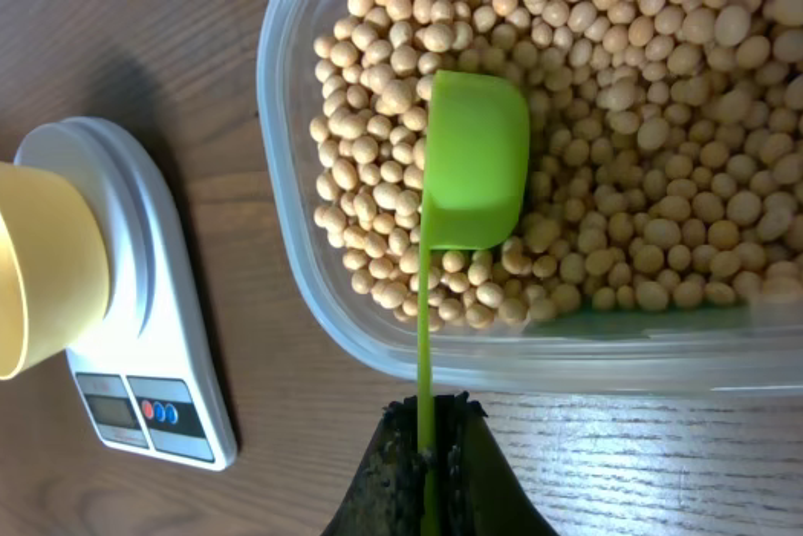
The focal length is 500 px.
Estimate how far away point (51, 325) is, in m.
0.241
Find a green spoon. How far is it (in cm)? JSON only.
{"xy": [479, 112], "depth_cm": 11.7}
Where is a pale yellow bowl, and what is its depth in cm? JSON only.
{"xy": [17, 244], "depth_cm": 22.3}
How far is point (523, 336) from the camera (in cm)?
12.1
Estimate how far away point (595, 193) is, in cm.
12.6
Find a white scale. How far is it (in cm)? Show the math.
Position in the image: (139, 362)
Edges: (78, 118), (168, 460)
Size in pixels = sqrt((168 - 78)**2 + (460 - 118)**2) = 354 px
True size ~ 21.6 cm
Depth = focal length * true size / size in pixels = 500 * 21.6 / 354 = 30.5 cm
